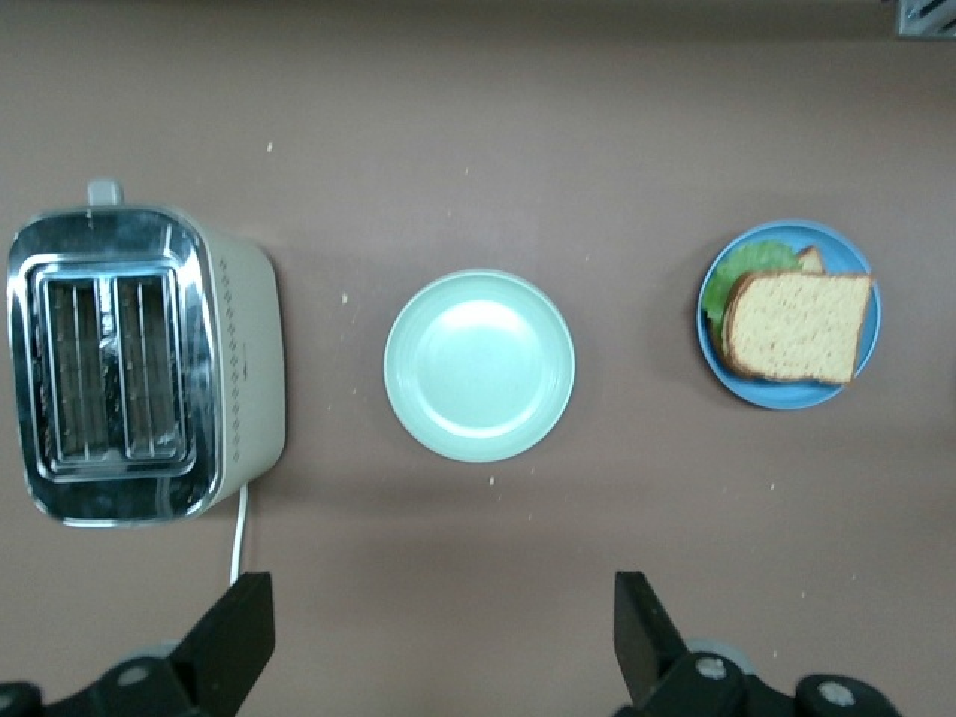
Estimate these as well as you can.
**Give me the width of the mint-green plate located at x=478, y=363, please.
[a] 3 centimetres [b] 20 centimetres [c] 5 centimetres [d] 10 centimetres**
b

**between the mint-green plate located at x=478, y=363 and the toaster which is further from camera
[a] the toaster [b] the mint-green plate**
b

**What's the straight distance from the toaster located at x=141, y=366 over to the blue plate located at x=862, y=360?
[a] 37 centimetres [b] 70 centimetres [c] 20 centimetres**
b

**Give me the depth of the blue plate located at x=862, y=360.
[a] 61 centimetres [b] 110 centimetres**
a

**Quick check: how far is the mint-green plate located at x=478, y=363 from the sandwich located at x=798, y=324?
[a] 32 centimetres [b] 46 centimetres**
a

